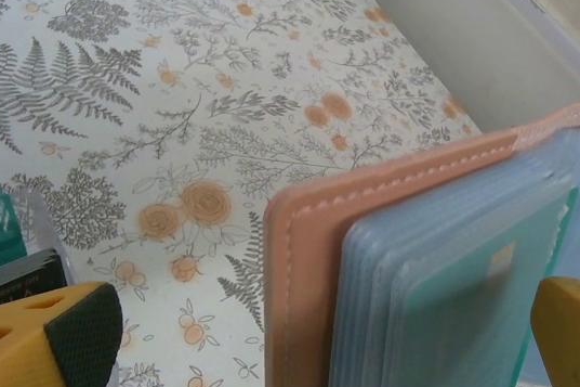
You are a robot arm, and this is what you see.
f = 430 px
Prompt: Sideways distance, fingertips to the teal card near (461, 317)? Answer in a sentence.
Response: The off-center distance of the teal card near (461, 317) from the gripper centerline is 2.7 centimetres right.

